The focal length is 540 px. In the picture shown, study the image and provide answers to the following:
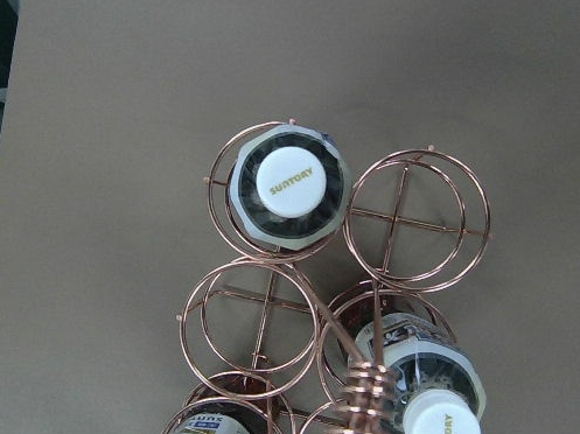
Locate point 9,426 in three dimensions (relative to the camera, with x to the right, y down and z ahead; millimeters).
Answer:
(-245, 183, 470)

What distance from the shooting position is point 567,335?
0.43 meters

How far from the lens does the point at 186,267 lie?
0.46 m

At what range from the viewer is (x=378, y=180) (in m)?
0.45

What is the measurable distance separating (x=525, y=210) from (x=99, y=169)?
35.3cm

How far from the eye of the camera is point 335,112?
447mm

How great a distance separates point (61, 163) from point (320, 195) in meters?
0.30

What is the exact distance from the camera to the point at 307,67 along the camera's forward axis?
44.9 cm

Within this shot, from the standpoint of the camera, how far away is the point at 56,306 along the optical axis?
46.7 cm

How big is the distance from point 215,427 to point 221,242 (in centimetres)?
15.8

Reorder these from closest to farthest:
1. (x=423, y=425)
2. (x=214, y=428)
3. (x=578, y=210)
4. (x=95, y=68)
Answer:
1. (x=423, y=425)
2. (x=214, y=428)
3. (x=578, y=210)
4. (x=95, y=68)

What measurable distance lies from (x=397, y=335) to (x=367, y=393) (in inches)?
3.21

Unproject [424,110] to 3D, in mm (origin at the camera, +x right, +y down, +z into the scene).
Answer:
(109, -86, 441)

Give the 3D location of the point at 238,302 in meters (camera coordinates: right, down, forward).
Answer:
(-0.043, 0.072, 0.455)

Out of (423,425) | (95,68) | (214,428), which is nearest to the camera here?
(423,425)

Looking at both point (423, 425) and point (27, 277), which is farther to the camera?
point (27, 277)

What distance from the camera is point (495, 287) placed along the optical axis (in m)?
0.44

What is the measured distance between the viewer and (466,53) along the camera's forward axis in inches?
17.25

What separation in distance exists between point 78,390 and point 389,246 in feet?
0.96

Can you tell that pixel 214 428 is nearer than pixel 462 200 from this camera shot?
Yes

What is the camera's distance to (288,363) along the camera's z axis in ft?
1.47

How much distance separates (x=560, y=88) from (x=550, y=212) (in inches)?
3.91

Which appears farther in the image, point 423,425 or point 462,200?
point 462,200
